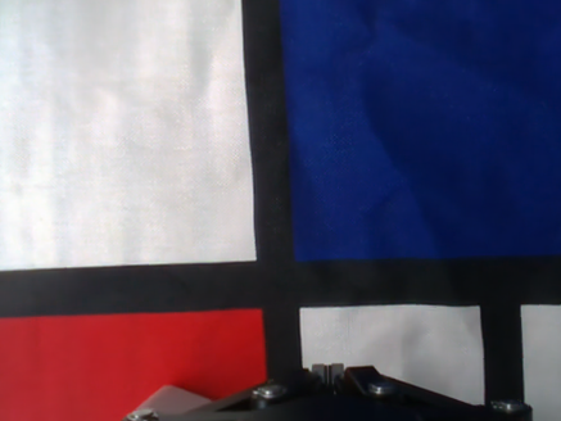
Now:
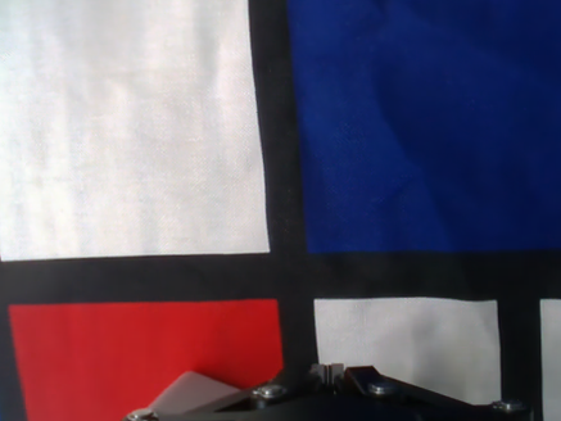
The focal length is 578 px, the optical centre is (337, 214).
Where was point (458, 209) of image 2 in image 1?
[443, 217]
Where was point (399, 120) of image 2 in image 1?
[386, 130]
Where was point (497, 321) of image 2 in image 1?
[480, 326]
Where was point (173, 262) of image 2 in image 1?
[156, 271]
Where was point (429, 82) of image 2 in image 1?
[415, 96]
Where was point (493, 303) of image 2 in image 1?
[476, 308]
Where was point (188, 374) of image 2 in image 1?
[166, 387]
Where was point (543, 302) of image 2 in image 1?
[524, 307]
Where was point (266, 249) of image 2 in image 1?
[253, 257]
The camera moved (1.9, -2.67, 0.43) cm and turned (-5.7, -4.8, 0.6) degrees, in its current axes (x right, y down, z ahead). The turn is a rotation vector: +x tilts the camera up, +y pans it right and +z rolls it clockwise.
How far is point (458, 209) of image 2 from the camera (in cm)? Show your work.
In image 1: (443, 217)
Lens distortion: small
Corrected for the turn = (443, 217) rotated by (5.7, 4.8, -0.6) degrees = (494, 157)
Parallax in y = 157 - 209 = -52 px
Pixels from centre = 157 - 214 = -57 px
Depth = (focal length * move down - pixels from centre * move ahead) / parallax = (578 * (-2.67) - (-57) * 0.43) / (-52) = (-1543.26 - (-24.51)) / (-52) = -1518.75 / (-52) = 29.2 cm
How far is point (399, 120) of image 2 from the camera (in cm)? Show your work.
In image 1: (386, 130)
Lens distortion: small
Corrected for the turn = (386, 130) rotated by (5.7, 4.8, -0.6) degrees = (436, 68)
Parallax in y = 68 - 120 = -52 px
Pixels from centre = 68 - 214 = -146 px
Depth = (focal length * move down - pixels from centre * move ahead) / parallax = (578 * (-2.67) - (-146) * 0.43) / (-52) = (-1543.26 - (-62.78)) / (-52) = -1480.48 / (-52) = 28.5 cm
